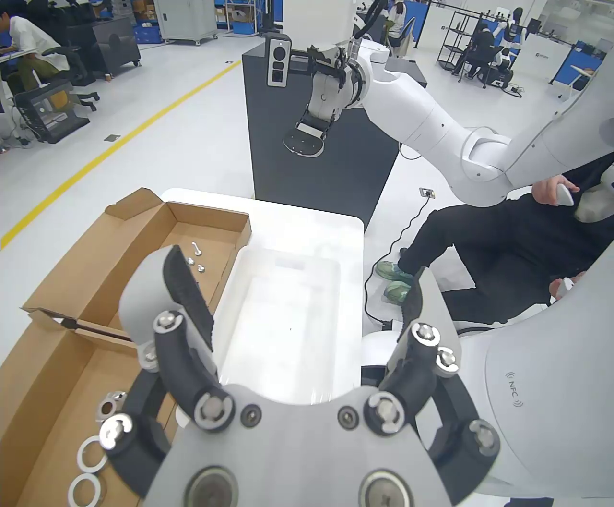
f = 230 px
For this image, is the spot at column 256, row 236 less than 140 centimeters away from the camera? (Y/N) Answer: Y
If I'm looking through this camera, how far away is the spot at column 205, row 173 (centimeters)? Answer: ~194 centimeters
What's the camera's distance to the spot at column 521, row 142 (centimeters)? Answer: ~33 centimeters
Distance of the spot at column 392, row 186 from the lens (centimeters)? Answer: ~197 centimeters
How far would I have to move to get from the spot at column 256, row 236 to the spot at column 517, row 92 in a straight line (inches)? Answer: ~245 inches
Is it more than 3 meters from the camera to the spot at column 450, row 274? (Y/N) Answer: N
